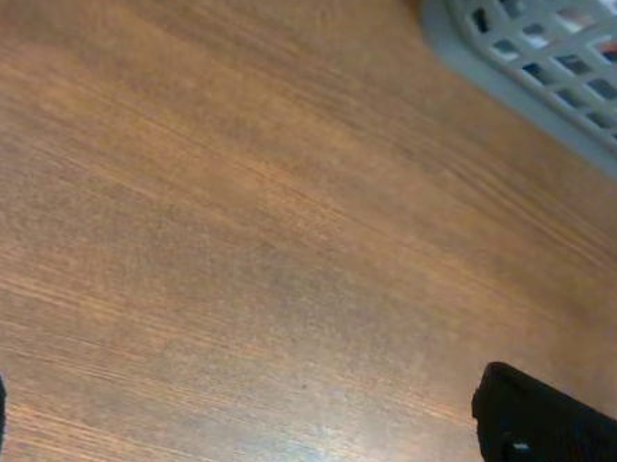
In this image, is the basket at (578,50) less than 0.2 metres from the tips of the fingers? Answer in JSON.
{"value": false}
